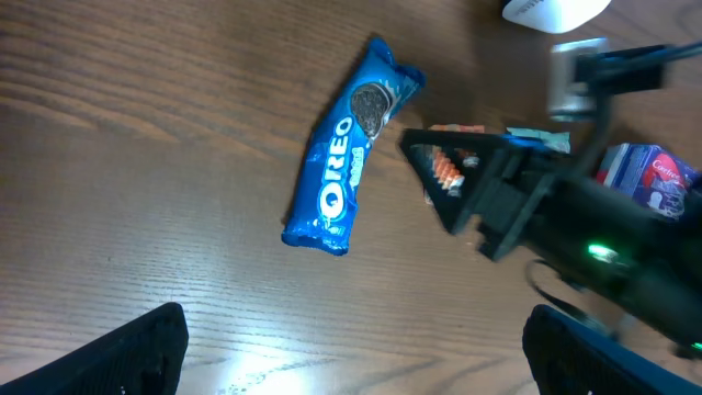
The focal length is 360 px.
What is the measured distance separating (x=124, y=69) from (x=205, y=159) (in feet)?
0.296

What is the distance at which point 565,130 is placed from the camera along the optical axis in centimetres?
39.8

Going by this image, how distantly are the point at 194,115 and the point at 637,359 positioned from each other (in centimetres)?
30.8

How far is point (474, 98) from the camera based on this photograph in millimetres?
363

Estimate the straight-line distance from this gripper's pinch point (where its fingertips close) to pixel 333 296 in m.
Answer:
0.253

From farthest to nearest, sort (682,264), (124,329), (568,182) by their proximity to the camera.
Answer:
1. (568,182)
2. (682,264)
3. (124,329)

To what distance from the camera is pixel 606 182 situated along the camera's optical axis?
394 mm

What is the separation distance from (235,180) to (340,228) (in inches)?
3.92

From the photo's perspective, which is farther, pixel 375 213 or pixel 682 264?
pixel 375 213

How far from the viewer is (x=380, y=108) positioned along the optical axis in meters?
0.300

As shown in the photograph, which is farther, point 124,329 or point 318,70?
point 318,70

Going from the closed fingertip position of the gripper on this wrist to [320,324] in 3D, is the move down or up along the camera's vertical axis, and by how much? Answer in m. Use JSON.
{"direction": "down", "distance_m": 0.086}

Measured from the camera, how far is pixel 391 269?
0.354 metres

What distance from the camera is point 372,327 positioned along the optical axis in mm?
354

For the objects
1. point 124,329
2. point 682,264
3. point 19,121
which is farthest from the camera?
point 19,121

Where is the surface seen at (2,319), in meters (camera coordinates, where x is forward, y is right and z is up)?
(0.268, -0.266, -0.092)

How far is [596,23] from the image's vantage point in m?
0.396

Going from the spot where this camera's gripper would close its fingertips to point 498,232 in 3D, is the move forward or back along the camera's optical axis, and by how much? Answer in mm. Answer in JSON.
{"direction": "forward", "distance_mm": 106}

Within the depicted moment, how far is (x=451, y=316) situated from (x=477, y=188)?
220mm

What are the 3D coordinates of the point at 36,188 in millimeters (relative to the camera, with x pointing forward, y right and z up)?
(266, -240, 8)

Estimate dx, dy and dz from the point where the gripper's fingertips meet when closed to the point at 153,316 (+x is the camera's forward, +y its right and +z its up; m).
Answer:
(-0.013, -0.046, 0.006)

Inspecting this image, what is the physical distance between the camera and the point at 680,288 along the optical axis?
0.169 meters

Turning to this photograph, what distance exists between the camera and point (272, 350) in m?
0.328

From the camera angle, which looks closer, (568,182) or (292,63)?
(568,182)

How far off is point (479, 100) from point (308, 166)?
192 millimetres

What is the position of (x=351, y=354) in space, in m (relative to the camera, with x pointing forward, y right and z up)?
(0.350, -0.003, -0.154)

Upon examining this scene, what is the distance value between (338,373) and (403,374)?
7.0cm
